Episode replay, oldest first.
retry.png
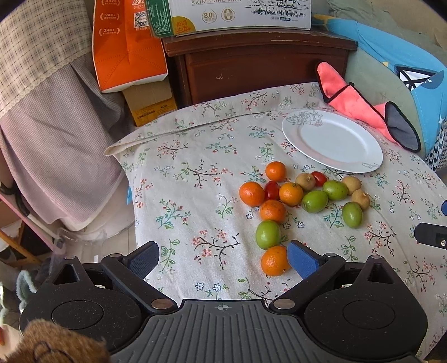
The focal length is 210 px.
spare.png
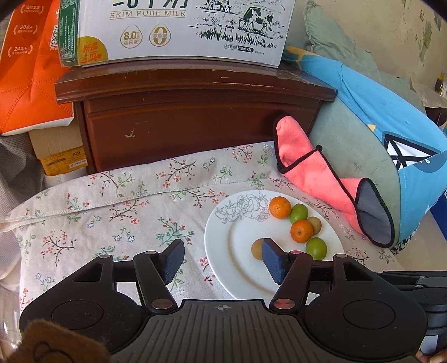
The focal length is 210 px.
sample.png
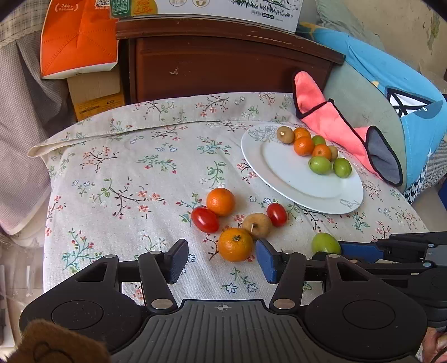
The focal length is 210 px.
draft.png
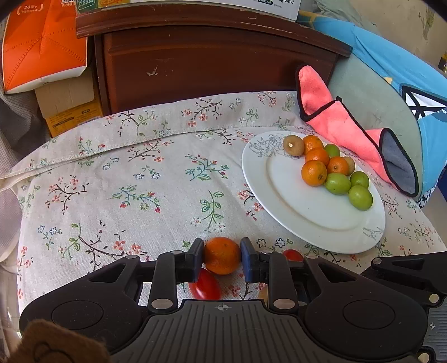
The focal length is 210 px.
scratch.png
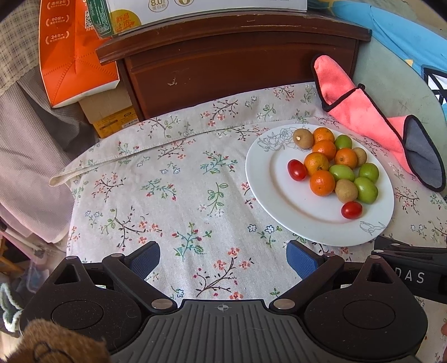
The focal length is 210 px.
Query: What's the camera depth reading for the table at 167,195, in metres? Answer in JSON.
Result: {"estimate_m": 0.252}
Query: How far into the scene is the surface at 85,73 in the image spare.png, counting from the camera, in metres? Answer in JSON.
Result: {"estimate_m": 0.186}
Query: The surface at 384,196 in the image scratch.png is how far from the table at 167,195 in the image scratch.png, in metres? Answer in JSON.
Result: {"estimate_m": 0.280}
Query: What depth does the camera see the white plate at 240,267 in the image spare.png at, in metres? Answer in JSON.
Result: {"estimate_m": 0.233}
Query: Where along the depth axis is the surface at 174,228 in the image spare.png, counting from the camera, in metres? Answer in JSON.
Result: {"estimate_m": 0.263}
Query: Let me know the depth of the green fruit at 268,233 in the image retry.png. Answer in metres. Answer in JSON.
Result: {"estimate_m": 0.219}
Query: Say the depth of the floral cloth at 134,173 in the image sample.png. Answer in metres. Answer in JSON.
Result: {"estimate_m": 0.239}
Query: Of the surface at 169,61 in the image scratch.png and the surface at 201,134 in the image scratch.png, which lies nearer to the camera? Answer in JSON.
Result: {"estimate": "surface at 169,61 in the image scratch.png"}
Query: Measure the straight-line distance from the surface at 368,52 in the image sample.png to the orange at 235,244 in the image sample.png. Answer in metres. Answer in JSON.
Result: {"estimate_m": 0.502}
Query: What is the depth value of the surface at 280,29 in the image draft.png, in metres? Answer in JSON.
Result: {"estimate_m": 0.232}
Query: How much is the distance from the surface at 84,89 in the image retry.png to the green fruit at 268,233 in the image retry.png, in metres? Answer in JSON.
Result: {"estimate_m": 0.492}
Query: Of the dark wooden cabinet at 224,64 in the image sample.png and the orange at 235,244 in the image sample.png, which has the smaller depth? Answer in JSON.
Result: {"estimate": "orange"}
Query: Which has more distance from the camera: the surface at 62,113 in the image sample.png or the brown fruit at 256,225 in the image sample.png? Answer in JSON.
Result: {"estimate": "surface at 62,113 in the image sample.png"}
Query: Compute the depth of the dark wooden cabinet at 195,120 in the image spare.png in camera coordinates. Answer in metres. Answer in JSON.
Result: {"estimate_m": 0.300}
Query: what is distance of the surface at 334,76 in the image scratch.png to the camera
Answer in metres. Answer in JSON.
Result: {"estimate_m": 0.297}
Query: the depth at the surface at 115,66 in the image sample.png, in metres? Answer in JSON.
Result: {"estimate_m": 0.317}
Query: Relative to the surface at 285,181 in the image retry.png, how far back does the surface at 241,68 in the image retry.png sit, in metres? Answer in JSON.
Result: {"estimate_m": 0.091}
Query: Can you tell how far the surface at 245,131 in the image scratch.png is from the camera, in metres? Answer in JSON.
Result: {"estimate_m": 0.320}
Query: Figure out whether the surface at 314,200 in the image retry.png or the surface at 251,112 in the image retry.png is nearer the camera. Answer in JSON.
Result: {"estimate": "surface at 314,200 in the image retry.png"}
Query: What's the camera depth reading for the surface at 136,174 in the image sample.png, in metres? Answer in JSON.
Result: {"estimate_m": 0.238}
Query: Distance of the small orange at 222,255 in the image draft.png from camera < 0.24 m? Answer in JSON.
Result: {"estimate": true}
